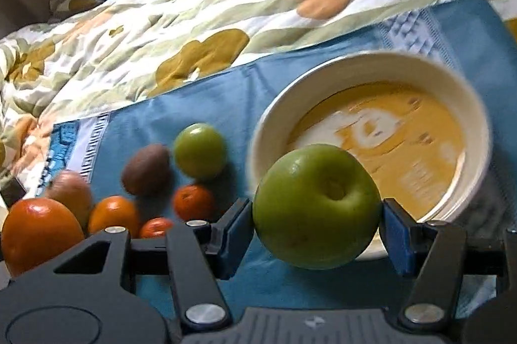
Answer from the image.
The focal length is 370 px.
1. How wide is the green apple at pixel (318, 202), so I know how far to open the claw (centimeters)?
4.6
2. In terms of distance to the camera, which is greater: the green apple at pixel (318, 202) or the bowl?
bowl
